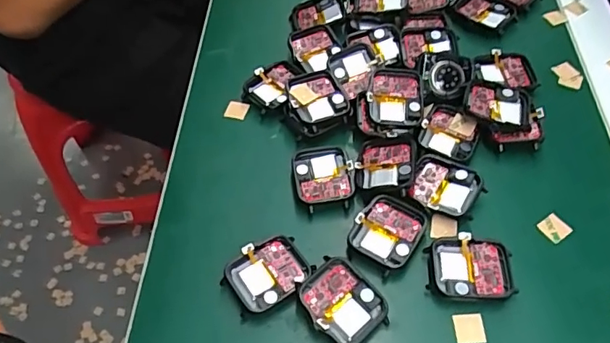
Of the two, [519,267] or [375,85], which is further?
[375,85]

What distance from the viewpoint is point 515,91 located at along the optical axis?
1.158 ft

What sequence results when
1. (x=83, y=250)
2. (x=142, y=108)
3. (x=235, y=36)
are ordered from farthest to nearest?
(x=83, y=250) → (x=142, y=108) → (x=235, y=36)

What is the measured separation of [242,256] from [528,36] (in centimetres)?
29.1

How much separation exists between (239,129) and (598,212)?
9.48 inches

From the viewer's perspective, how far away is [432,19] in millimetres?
408

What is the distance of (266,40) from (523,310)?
0.873 feet

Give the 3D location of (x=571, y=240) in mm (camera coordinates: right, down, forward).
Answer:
(159, 41, 304)

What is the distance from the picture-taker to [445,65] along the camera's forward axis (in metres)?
0.361

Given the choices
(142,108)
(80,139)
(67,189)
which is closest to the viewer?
(142,108)

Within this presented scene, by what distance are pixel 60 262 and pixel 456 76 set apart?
3.311ft

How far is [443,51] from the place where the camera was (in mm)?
368

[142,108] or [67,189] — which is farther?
[67,189]

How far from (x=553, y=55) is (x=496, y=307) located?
221mm

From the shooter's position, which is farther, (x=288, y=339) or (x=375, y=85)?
(x=375, y=85)

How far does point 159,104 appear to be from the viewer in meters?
0.757

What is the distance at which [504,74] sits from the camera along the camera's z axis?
380 mm

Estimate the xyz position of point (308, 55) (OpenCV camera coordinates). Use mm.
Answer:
(3, -89, 393)

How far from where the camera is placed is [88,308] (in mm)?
1028

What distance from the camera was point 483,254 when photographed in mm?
293

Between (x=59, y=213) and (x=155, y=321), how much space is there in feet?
3.243

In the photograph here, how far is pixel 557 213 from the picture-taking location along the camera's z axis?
0.315 meters

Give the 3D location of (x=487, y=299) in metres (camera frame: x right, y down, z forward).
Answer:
(0.100, 0.070, 0.279)
